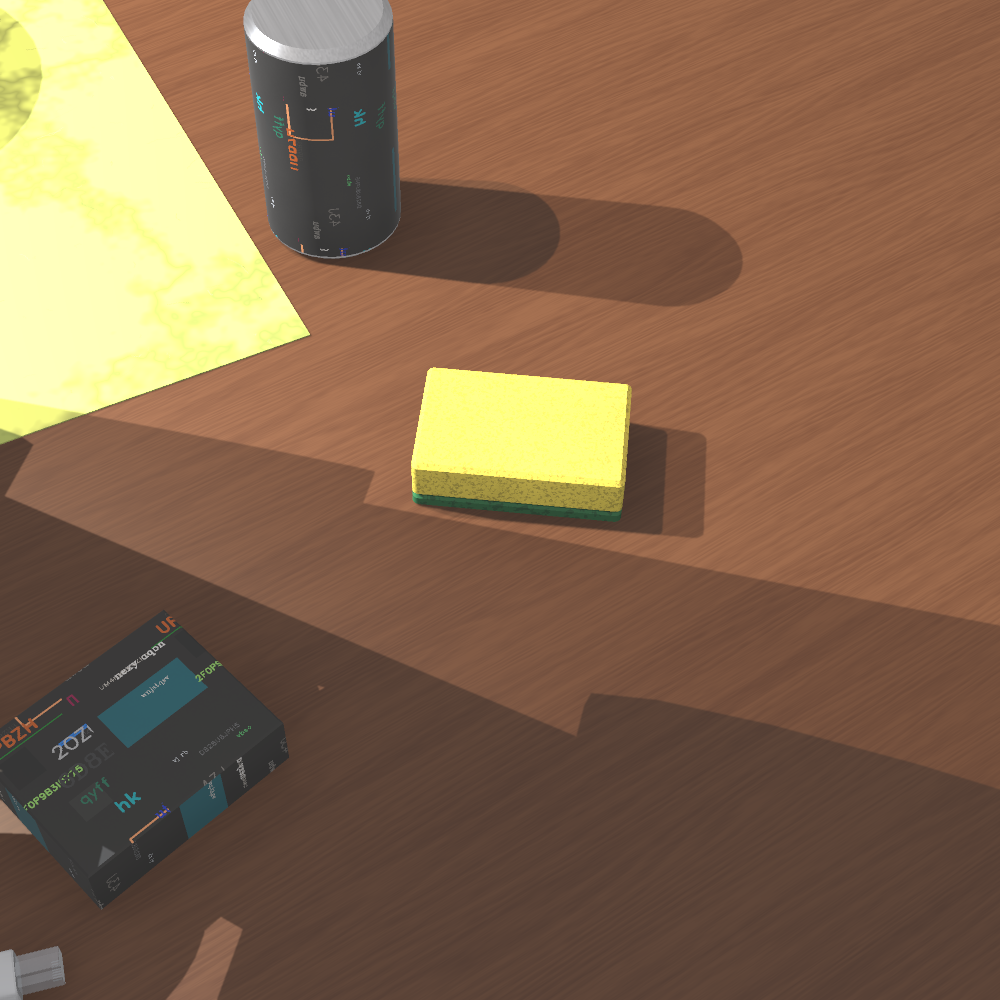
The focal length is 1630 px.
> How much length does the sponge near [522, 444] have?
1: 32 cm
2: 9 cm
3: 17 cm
2: 9 cm
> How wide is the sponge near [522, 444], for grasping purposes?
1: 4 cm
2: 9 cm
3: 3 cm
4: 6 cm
4: 6 cm
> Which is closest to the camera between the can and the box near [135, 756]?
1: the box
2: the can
1: the box
